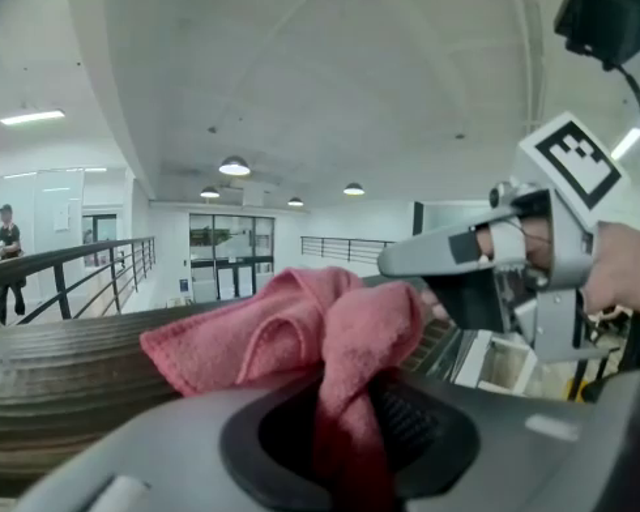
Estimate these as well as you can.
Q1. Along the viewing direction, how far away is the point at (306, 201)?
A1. approximately 823 cm

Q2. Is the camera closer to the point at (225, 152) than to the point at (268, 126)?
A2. no

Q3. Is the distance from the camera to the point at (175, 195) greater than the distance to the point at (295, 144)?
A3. yes

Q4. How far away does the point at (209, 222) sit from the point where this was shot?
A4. approximately 671 cm

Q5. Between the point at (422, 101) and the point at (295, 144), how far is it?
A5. approximately 322 cm

